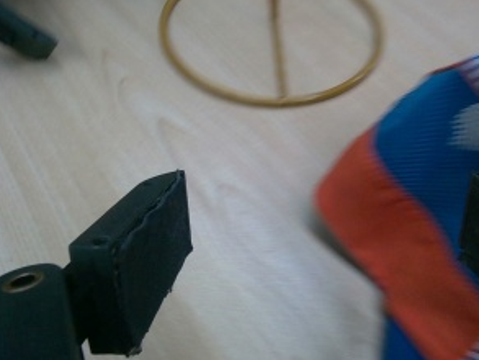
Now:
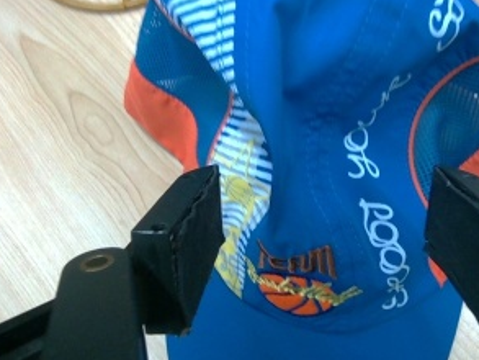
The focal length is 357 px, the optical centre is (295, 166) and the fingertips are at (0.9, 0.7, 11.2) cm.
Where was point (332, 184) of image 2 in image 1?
out of view
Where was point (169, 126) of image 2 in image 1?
[378, 233]
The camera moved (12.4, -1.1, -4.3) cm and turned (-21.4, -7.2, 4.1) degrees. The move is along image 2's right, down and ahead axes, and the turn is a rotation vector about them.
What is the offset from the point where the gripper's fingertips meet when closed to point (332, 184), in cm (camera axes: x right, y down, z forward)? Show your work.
In image 1: out of view, so can't triangulate
Depth ≈ 13.4 cm
Right of the camera = (x - centre x) × depth / focal length = (332 - 295) × 13.4 / 357 = 1.4 cm
Down from the camera = (y - centre y) × depth / focal length = (184 - 166) × 13.4 / 357 = 0.7 cm
From the fingertips = (right, down, depth) - fingertips = (1.4, 0.7, 13.4) - (0.9, 0.7, 11.2) = (0.5, 0.0, 2.2) cm
Would closing now pinch that exact spot? no
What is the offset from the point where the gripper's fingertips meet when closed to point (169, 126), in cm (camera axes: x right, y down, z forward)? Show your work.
In image 1: (378, 233)
Lens distortion: small
Without the rotation = (378, 233) rotated by (21.4, 7.2, -4.1) degrees = (428, 90)
Shift in x = 428 - 169 = 259 px
Pixels from centre = 428 - 295 = 133 px
Depth = (focal length × move right - pixels from centre × move ahead) / shift = (357 × 12.4 - 133 × (-4.3)) / 259 = (4426.8 - (-571.9)) / 259 = 4998.7 / 259 = 19.3 cm
Right of the camera = (x - centre x) × depth / focal length = (169 - 295) × 19.3 / 357 = -6.8 cm
Down from the camera = (y - centre y) × depth / focal length = (126 - 166) × 19.3 / 357 = -2.2 cm
From the fingertips = (right, down, depth) - fingertips = (-6.8, -2.2, 19.3) - (0.9, 0.7, 11.2) = (-7.7, -2.9, 8.1) cm
Would closing now pinch that exact spot? no
